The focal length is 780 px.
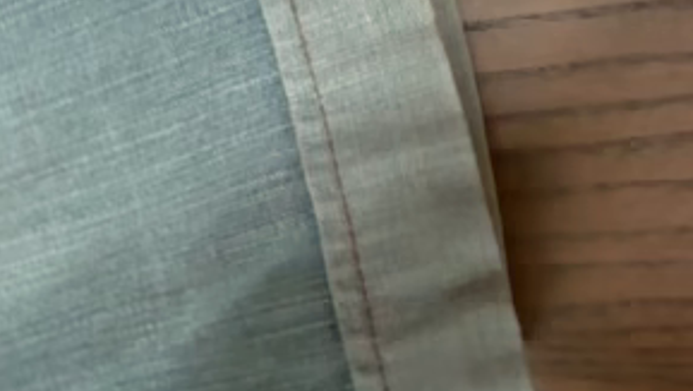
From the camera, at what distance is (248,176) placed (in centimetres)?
19.3

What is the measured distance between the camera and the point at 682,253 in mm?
179

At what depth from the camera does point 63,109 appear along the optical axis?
0.199 metres

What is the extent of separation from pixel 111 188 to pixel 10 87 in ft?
0.125

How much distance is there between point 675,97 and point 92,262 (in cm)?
14.9

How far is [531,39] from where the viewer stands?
177 millimetres

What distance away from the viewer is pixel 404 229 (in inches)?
7.44

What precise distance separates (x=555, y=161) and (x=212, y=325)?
9.4 cm

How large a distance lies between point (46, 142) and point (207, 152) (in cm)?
4.5

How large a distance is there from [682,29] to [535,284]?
66mm

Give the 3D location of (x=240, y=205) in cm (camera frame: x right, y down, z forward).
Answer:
(-2.7, 0.2, 19.5)

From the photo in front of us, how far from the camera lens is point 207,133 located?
0.635 feet

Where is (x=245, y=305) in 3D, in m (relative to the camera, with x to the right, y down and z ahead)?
(-0.026, 0.028, 0.199)

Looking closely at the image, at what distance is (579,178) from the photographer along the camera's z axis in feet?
0.592

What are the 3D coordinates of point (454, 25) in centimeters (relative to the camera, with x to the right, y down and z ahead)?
(2.5, -4.0, 18.0)

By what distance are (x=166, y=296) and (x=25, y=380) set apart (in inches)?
1.96

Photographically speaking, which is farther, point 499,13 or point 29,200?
point 29,200

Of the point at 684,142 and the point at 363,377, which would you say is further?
the point at 363,377

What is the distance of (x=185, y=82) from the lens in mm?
192

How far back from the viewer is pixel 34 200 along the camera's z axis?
0.204 metres

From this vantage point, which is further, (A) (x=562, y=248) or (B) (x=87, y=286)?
(B) (x=87, y=286)
